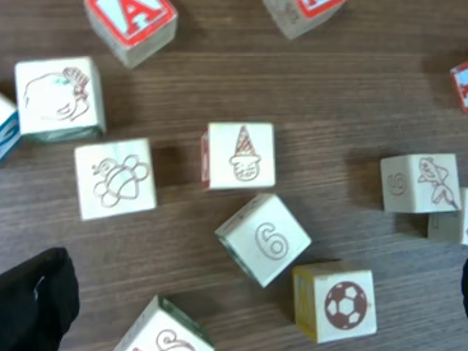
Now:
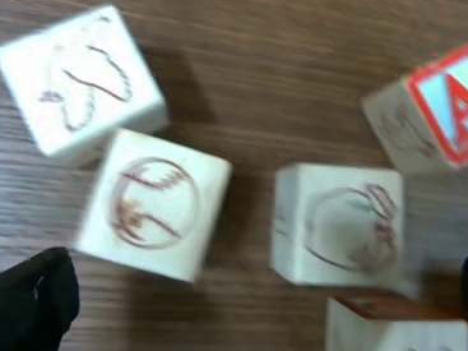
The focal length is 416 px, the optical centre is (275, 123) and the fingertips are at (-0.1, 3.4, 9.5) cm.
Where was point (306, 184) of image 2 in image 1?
[21, 75]
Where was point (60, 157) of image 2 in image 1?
out of view
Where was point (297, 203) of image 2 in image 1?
[16, 88]
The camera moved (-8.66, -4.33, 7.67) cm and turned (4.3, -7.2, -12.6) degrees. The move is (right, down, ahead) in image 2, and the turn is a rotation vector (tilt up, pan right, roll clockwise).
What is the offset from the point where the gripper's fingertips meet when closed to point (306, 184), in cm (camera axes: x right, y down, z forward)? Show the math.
Same point in image 1: (21, 75)
Lens distortion: small
With the camera's turn undone = (21, 75) rotated by (-4.3, 7.2, 12.6) degrees = (101, 63)
Disparity in x = 101 - 306 = -205 px
Pixels from centre = 101 - 275 = -174 px
Depth = (focal length × move right - pixels from centre × move ahead) / disparity = (416 × (-8.66) - (-174) × 7.67) / (-205) = (-3602.56 - (-1334.58)) / (-205) = -2267.98 / (-205) = 11.1 cm
Right of the camera = (x - centre x) × depth / focal length = (306 - 275) × 11.1 / 416 = 0.8 cm
Down from the camera = (y - centre y) × depth / focal length = (184 - 123) × 11.1 / 416 = 1.6 cm
From the fingertips = (right, down, depth) - fingertips = (0.8, 1.6, 11.1) - (-0.1, 3.4, 9.5) = (0.9, -1.8, 1.6) cm
Between the fingers? no
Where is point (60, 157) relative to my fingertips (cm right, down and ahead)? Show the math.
Same point in image 1: out of view, so can't triangulate
Depth ≈ 10.3 cm
Right of the camera = (x - centre x) × depth / focal length = (60 - 275) × 10.3 / 416 = -5.3 cm
Down from the camera = (y - centre y) × depth / focal length = (157 - 123) × 10.3 / 416 = 0.8 cm
From the fingertips = (right, down, depth) - fingertips = (-5.3, 0.8, 10.3) - (-0.1, 3.4, 9.5) = (-5.2, -2.6, 0.8) cm
Between the fingers? no
